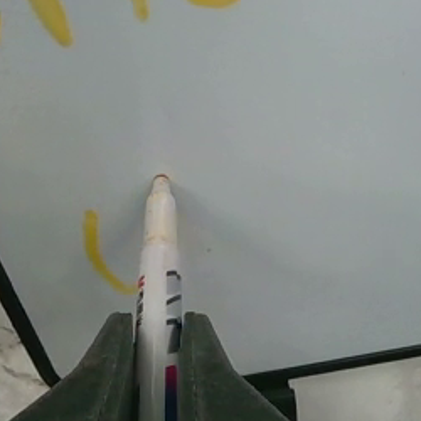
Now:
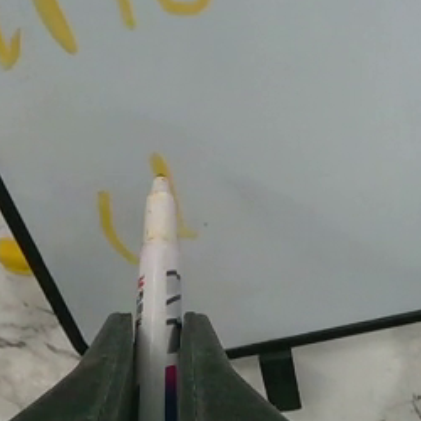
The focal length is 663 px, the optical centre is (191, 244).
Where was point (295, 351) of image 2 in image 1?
[293, 382]
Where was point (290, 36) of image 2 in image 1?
[336, 40]
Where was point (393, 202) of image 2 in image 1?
out of view
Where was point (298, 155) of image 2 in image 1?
[326, 178]
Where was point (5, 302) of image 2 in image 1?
out of view
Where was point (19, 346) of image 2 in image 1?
out of view
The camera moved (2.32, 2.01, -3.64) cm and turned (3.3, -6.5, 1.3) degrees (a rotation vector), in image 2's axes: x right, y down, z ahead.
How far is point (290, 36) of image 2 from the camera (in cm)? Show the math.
In image 1: (336, 40)
Lens distortion: small
Without the rotation = (336, 40) rotated by (-3.3, 6.5, -1.3) degrees = (410, 71)
Disparity in x = 410 - 290 = 120 px
Pixels from centre = 410 - 191 = 219 px
Depth = (focal length · move right - pixels from centre · move ahead) / disparity = (663 · 2.32 - 219 · (-3.64)) / 120 = (1538.16 - (-797.16)) / 120 = 2335.32 / 120 = 19.5 cm
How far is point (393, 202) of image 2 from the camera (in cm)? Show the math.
In image 1: out of view, so can't triangulate
Estimated depth ≈ 22.8 cm
